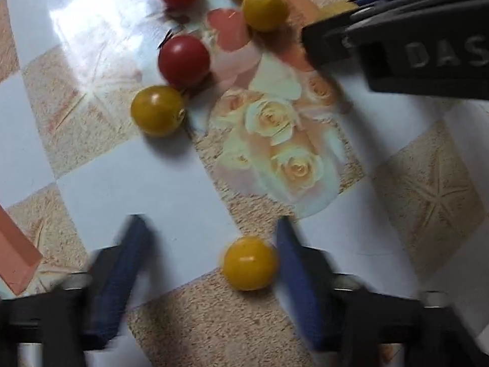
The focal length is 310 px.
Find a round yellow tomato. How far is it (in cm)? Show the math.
Location: (250, 263)
Edges: (221, 263), (278, 263)
Size in pixels = 278 - 221 = 57 px
Real size: about 2.1 cm
Distance = focal length * real size / size in pixels = 310 * 2.1 / 57 = 11.4 cm
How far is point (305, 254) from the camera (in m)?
0.09
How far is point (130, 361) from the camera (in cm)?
11.0
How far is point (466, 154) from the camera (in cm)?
13.2
